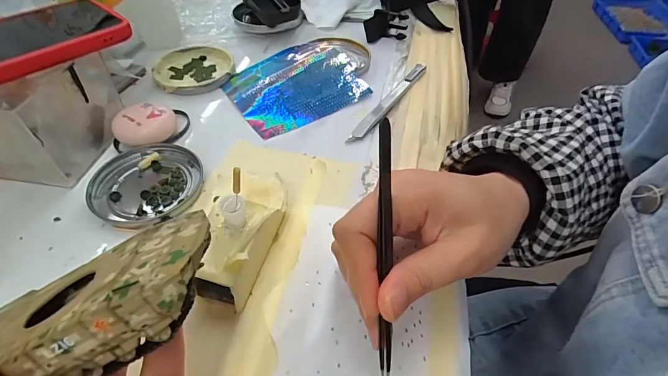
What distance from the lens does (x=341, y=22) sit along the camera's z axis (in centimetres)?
47.6

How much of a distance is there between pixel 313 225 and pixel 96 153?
0.644 feet

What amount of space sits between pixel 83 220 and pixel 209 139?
11.5 centimetres

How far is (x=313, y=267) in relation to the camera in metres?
0.235

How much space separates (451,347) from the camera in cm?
20.5

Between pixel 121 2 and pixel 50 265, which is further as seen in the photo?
pixel 121 2

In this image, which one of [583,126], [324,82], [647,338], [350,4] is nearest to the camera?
[647,338]

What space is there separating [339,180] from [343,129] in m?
0.062

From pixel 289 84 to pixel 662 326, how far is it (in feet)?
1.053

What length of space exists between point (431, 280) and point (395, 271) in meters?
0.018

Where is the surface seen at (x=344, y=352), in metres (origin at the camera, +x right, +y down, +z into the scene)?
(0.006, 0.090, 0.200)

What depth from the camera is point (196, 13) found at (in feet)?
1.592

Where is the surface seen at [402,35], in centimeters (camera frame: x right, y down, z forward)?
(8.3, -18.5, 44.4)

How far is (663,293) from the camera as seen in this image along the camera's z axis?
179mm

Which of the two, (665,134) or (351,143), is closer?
(665,134)

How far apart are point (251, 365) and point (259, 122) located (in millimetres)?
211

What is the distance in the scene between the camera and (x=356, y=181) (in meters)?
0.288

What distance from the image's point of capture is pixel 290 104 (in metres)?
0.349

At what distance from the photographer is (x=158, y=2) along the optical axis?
39.2 cm

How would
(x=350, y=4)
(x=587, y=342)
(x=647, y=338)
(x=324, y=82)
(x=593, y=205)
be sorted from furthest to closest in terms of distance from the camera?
(x=350, y=4) → (x=324, y=82) → (x=593, y=205) → (x=587, y=342) → (x=647, y=338)

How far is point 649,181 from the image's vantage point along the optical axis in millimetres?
209

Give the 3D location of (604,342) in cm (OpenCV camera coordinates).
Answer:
(15.6, 8.9, 21.0)
